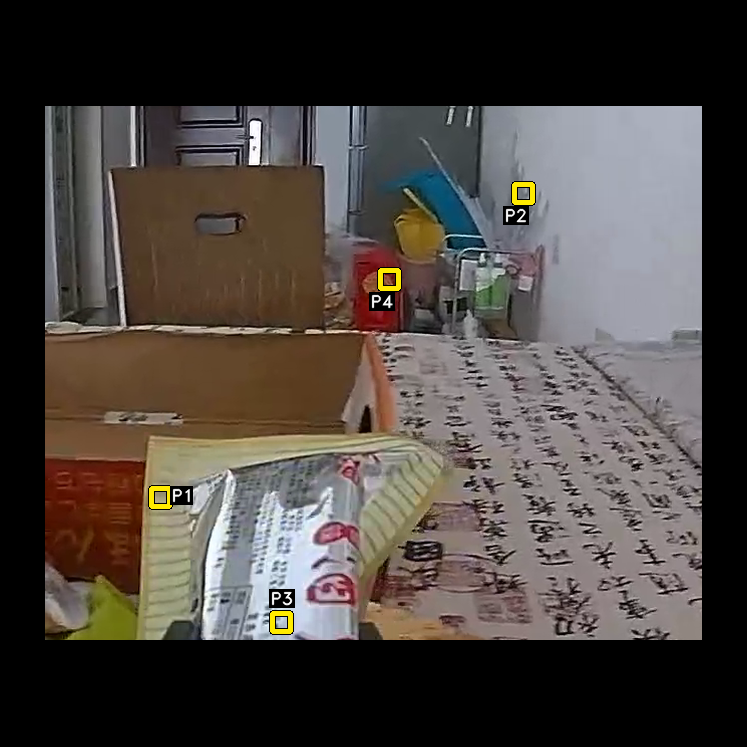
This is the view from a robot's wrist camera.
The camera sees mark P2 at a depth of 2.4 meters.
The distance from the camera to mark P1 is 0.2 meters.
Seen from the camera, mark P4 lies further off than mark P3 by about 1.9 meters.
